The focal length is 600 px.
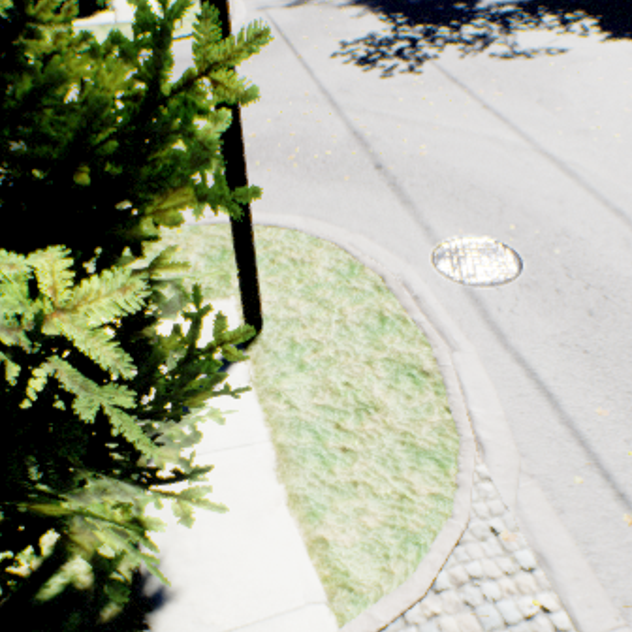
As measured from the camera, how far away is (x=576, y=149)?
10433 mm

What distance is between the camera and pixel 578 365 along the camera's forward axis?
6292 mm

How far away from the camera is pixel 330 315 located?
6.94 m

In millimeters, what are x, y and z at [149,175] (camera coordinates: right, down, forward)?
(-662, -535, 2487)

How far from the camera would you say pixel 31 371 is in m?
1.80

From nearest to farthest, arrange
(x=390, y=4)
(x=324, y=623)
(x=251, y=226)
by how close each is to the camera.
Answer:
(x=324, y=623), (x=251, y=226), (x=390, y=4)

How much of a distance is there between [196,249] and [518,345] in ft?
13.9

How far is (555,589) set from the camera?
14.1ft

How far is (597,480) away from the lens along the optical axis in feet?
16.8

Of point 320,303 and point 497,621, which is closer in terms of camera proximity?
point 497,621

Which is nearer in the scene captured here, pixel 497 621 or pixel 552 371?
pixel 497 621

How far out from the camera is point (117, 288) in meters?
1.60

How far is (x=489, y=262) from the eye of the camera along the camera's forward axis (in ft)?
25.8

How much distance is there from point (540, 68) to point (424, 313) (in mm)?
9005

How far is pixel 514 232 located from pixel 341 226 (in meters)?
2.35

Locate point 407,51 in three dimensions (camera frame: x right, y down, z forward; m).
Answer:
(2.07, -5.88, 14.81)

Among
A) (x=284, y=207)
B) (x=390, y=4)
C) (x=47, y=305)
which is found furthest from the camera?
(x=390, y=4)

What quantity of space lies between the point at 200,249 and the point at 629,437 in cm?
552

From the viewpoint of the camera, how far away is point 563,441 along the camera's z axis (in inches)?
216

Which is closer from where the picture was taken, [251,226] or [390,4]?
[251,226]

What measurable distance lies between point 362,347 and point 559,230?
3708mm

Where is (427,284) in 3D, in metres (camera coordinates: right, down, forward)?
(1.36, -0.33, 7.52)

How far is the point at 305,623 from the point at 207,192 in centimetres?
309
